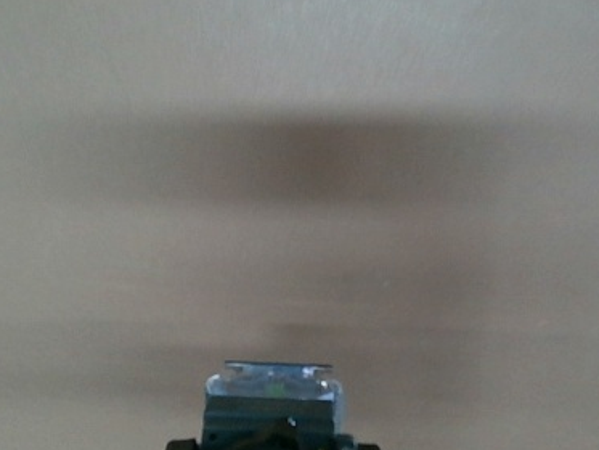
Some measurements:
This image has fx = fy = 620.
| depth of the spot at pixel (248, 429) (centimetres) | 14 |
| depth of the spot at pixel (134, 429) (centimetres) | 25 |
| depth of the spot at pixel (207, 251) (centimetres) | 23 |
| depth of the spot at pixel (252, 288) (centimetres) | 23 |
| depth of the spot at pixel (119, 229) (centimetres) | 23 |
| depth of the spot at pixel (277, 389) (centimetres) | 15 |
